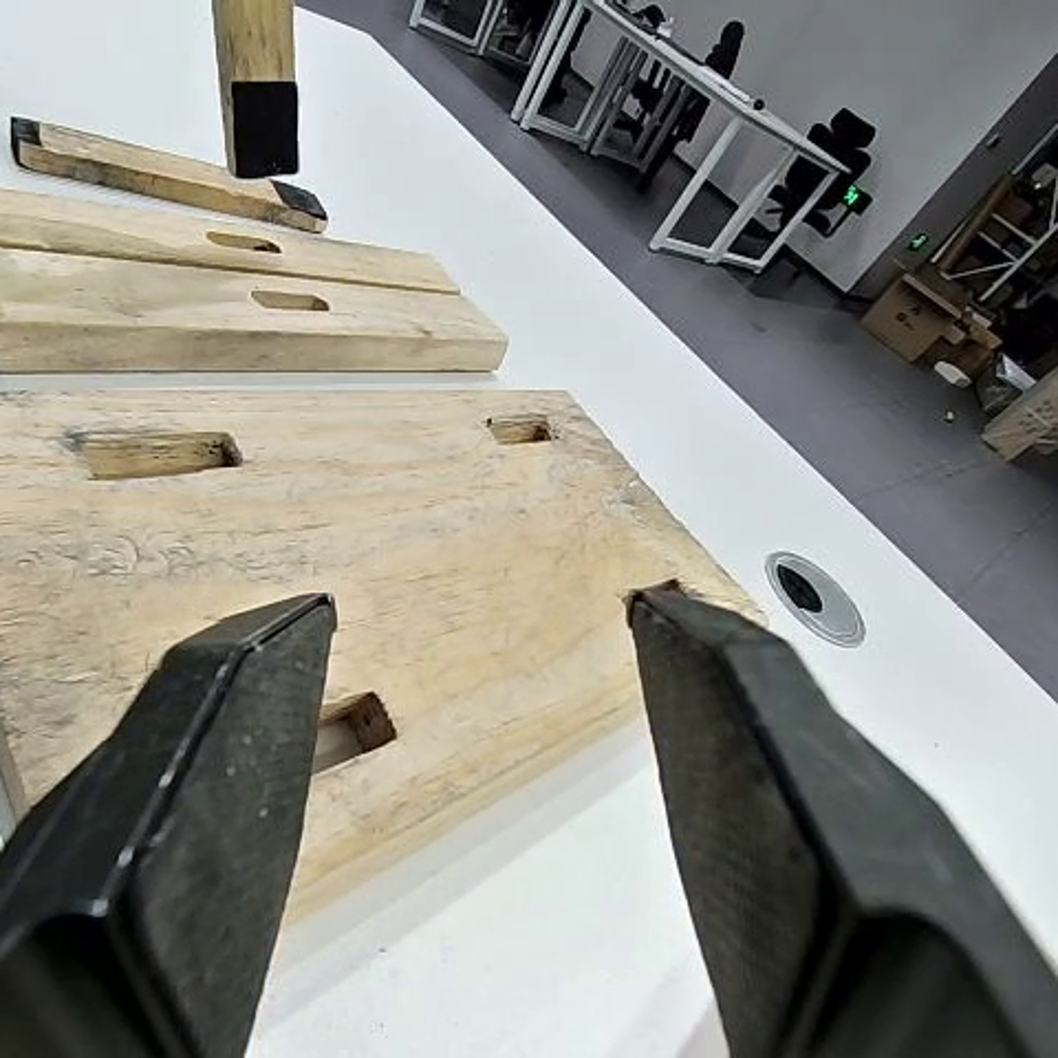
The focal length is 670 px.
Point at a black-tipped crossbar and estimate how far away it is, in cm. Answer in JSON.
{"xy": [252, 47], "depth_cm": 21.6}
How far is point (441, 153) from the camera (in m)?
0.54
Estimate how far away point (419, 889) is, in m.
0.16
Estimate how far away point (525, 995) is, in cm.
15.9
